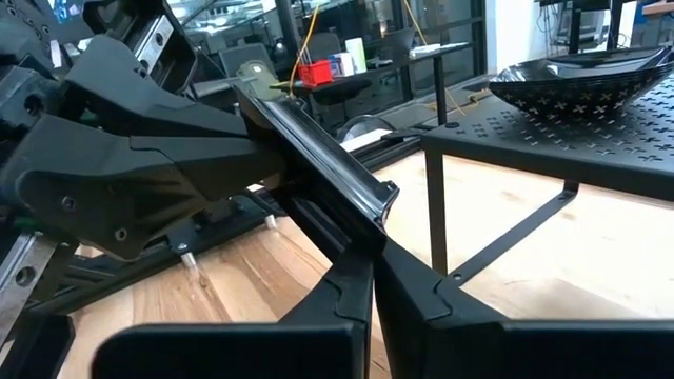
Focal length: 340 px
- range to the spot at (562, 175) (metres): 0.161
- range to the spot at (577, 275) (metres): 0.269
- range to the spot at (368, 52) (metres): 2.416
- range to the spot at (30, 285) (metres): 0.109
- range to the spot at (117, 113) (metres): 0.124
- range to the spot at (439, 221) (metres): 0.251
